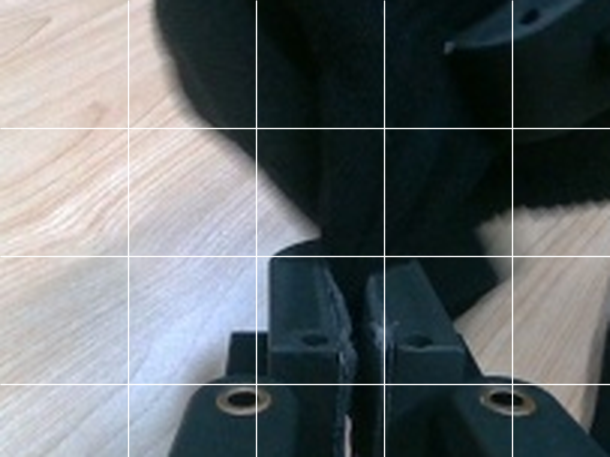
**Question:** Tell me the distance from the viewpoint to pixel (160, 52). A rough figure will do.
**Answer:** about 29 cm

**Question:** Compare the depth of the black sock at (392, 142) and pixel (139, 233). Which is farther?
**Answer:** pixel (139, 233)

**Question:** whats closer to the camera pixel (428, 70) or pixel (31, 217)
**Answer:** pixel (428, 70)

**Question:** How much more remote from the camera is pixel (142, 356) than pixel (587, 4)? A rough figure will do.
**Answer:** about 9 cm

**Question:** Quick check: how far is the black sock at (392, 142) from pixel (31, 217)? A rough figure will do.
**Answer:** about 15 cm

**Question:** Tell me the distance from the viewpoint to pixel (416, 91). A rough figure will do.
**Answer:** about 10 cm

